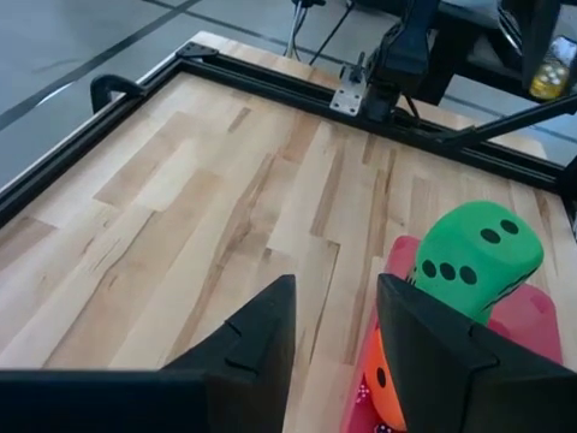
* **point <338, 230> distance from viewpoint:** 0.52 m
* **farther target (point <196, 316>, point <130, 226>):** point <130, 226>
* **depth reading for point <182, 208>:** 0.50 m
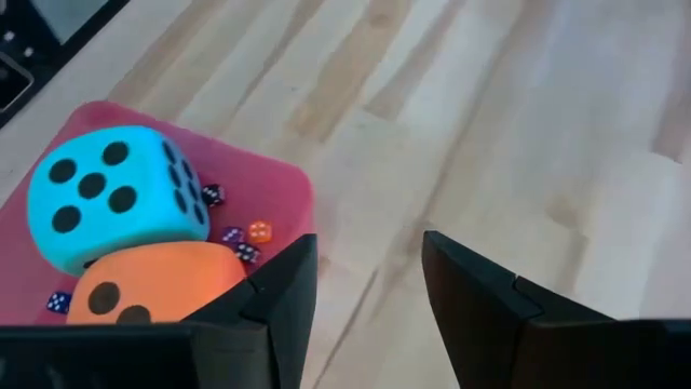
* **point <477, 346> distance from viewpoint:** 0.07 m
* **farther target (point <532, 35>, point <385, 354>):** point <532, 35>
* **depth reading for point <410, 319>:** 0.25 m
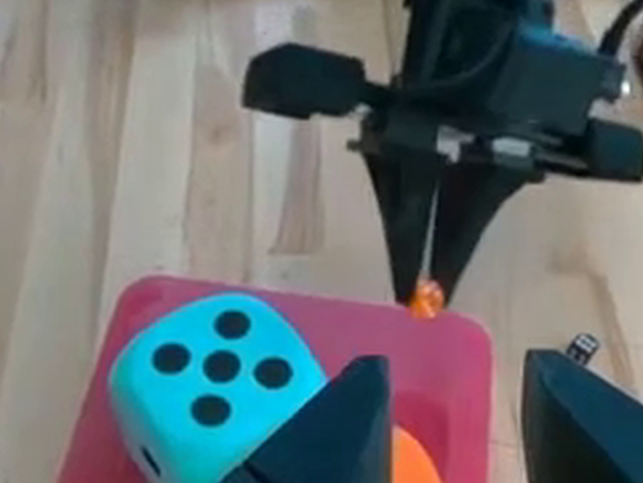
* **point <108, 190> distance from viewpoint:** 0.56 m
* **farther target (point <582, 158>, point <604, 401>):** point <582, 158>
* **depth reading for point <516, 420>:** 0.47 m
